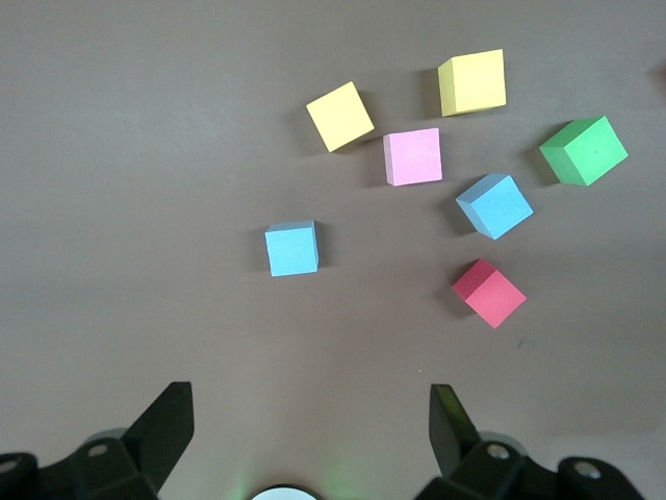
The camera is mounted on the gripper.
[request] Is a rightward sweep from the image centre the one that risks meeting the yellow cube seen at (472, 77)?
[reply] Yes.
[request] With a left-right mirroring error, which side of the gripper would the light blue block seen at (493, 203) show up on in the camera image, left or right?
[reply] Left.
